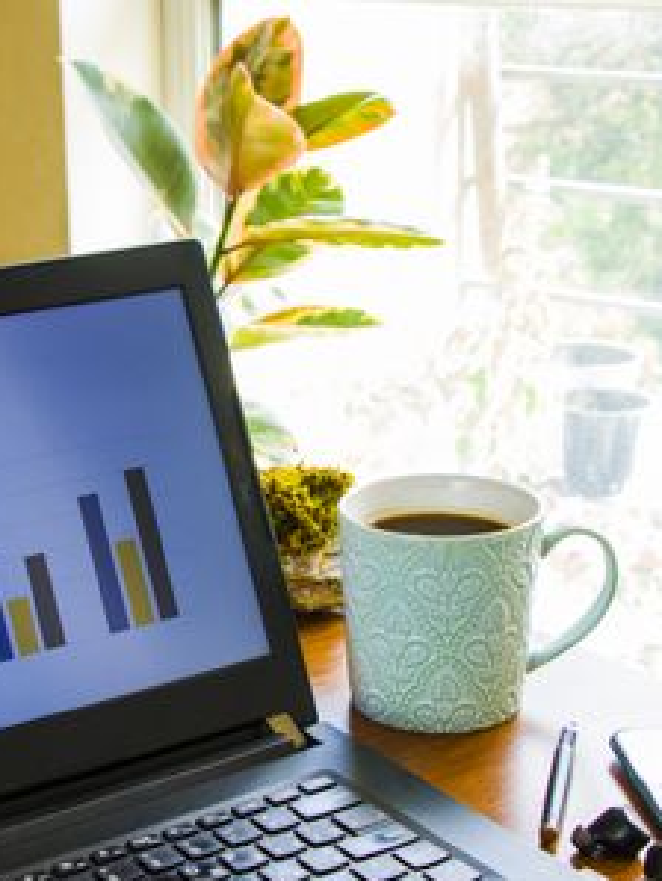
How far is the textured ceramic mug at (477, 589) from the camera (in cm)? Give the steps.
Opposite edges: (341, 593), (617, 593)
True size across the view ≈ 15.4 cm
Apparent size = 617 − 341 = 276 px
Focal length ≈ 1640 px
Depth = focal length × true size / apparent size = 1640 × 15.4 / 276 = 91.5 cm
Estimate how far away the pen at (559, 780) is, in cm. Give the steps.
Opposite edges: (571, 724), (546, 851)
True size across the view ≈ 6.8 cm
Apparent size = √((571 − 546)² + (851 − 724)²) = 129 px
Depth = focal length × true size / apparent size = 1640 × 6.8 / 129 = 86.4 cm
